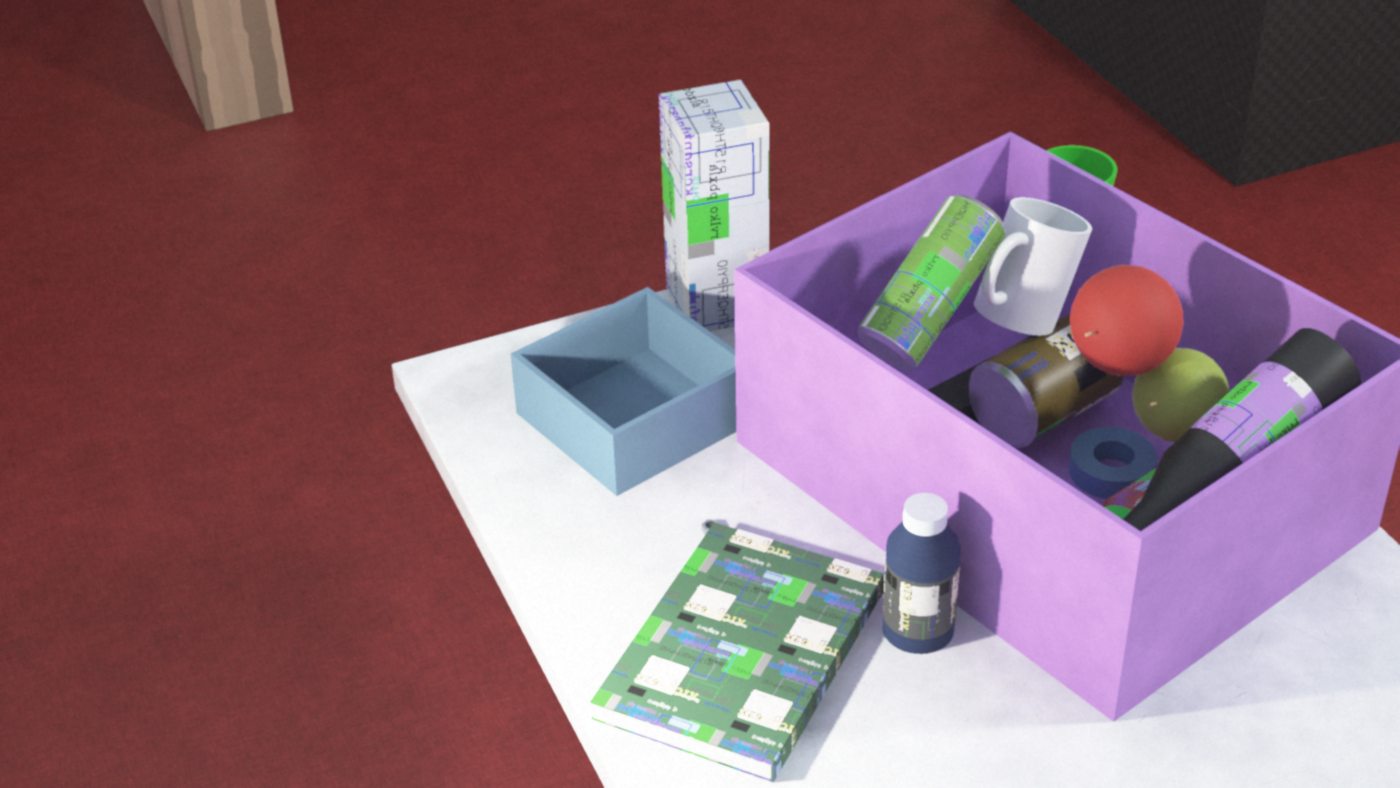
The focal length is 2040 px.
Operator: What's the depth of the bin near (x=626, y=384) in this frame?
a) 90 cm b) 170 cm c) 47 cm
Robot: b) 170 cm
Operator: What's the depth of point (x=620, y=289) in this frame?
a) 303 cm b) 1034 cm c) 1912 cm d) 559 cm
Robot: a) 303 cm
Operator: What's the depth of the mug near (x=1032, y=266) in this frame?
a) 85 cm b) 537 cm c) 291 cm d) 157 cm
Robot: d) 157 cm
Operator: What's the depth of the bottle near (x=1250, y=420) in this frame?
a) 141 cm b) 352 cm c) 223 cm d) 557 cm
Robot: a) 141 cm
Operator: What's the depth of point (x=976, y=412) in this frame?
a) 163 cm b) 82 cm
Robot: a) 163 cm
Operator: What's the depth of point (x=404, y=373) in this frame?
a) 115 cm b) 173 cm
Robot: b) 173 cm
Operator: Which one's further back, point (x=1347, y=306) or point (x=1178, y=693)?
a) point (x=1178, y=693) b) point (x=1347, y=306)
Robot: b) point (x=1347, y=306)
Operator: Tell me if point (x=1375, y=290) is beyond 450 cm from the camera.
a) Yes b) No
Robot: b) No
